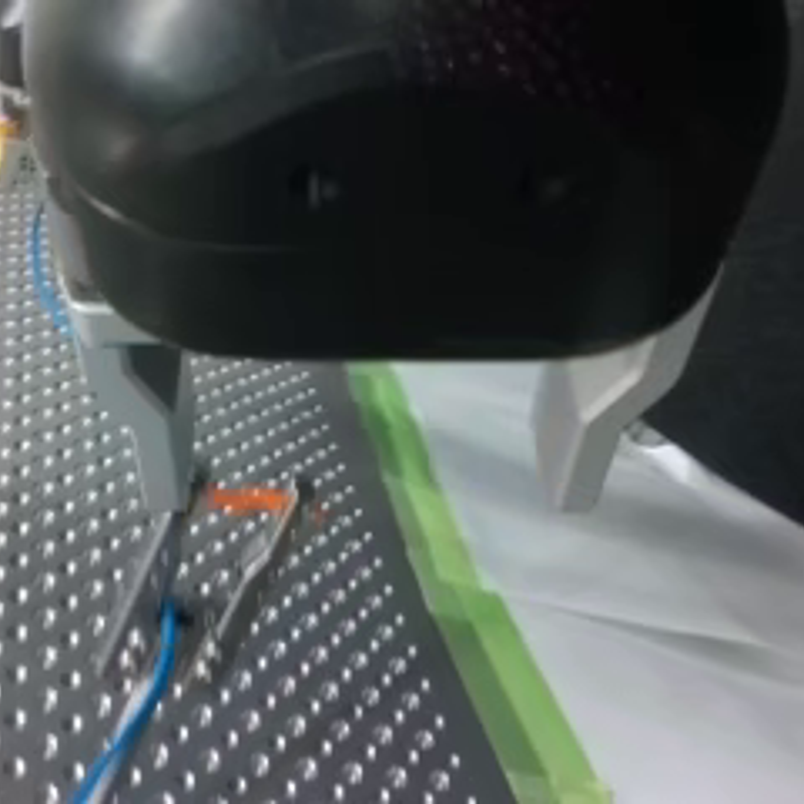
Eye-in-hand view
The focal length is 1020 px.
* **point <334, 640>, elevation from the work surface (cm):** 0
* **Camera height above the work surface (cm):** 29
